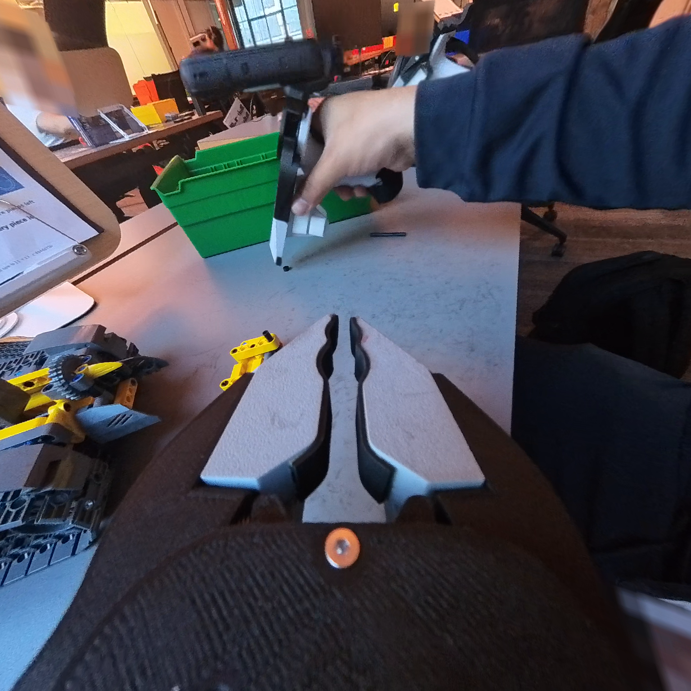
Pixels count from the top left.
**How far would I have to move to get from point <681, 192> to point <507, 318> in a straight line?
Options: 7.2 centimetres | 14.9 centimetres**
14.9 centimetres

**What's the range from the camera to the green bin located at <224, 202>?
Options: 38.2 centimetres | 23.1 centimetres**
38.2 centimetres

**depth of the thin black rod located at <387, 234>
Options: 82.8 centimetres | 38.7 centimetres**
38.7 centimetres

